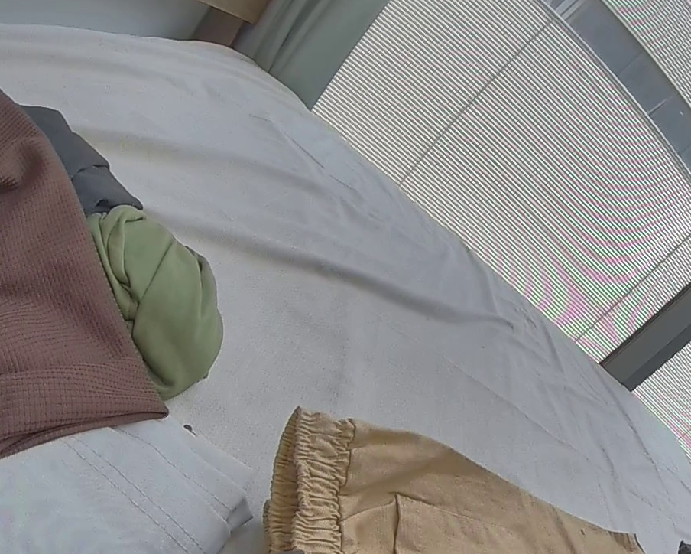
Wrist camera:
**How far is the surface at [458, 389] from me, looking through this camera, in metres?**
0.418 metres

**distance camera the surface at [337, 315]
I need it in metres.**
0.398 metres

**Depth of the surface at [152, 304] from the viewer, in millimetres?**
228 millimetres

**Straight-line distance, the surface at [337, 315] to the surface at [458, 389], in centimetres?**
15.8 centimetres

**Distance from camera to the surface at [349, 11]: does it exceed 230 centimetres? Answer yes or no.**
no

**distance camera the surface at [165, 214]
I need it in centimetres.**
35.6 centimetres

